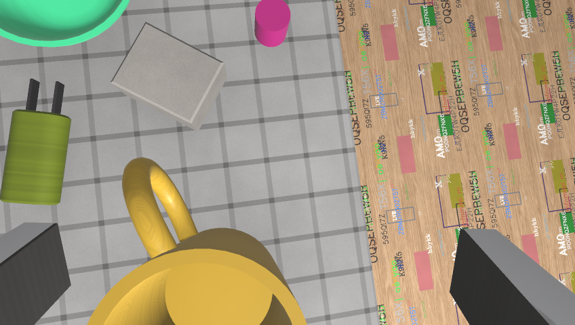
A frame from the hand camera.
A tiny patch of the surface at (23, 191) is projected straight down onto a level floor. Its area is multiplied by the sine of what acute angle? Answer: 90 deg
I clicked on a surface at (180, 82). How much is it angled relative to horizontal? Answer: 0 deg
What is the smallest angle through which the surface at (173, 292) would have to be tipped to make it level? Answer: 0 deg
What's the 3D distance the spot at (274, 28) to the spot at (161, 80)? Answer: 66 millimetres
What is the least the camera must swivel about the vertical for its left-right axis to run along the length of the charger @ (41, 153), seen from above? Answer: 85 deg
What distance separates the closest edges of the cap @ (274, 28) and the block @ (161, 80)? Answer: 29 millimetres
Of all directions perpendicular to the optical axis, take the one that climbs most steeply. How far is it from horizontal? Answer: 8 deg
